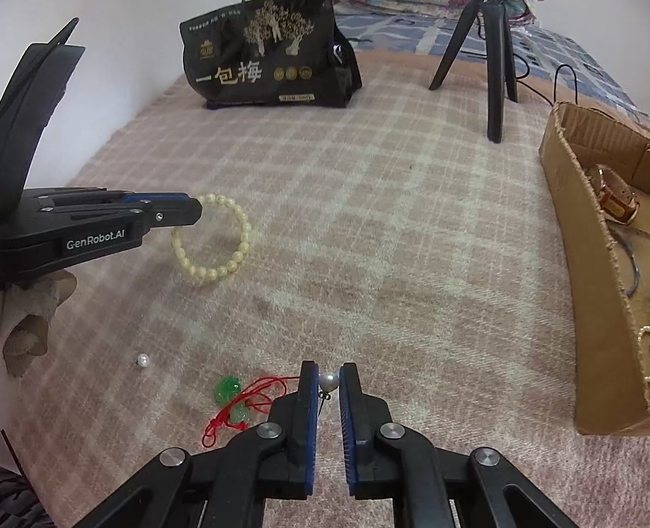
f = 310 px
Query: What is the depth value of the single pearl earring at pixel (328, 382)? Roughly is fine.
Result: Close to 116 mm.
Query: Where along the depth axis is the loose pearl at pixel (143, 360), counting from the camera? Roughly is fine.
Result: Close to 175 mm.
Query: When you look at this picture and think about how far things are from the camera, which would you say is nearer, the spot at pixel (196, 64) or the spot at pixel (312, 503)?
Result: The spot at pixel (312, 503) is nearer.
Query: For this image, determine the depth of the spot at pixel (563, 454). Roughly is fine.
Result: Its depth is about 103 mm.
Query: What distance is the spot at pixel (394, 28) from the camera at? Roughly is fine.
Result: Maybe 633 mm.
